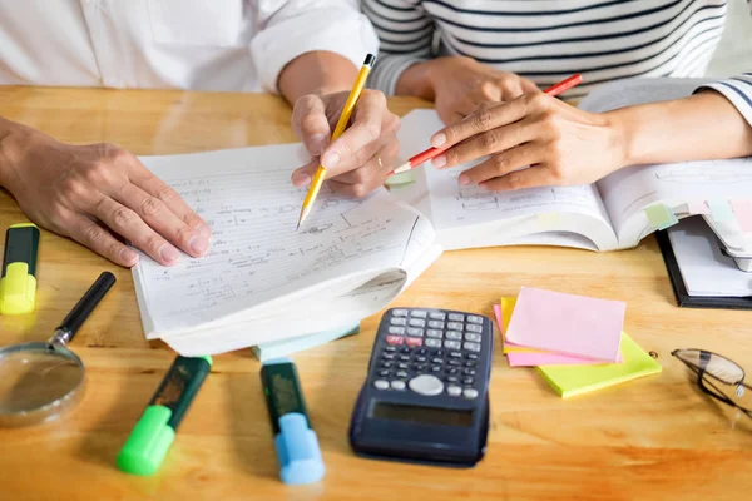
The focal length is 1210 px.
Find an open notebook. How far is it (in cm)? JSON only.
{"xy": [276, 254], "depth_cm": 93.3}
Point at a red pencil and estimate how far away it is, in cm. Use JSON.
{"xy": [439, 150], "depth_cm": 99.9}
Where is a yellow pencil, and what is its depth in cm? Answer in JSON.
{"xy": [336, 134], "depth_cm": 99.3}
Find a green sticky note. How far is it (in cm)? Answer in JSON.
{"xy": [600, 372], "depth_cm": 86.1}
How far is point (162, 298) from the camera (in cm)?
89.3
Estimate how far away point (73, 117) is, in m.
1.146
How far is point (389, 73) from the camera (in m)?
1.295
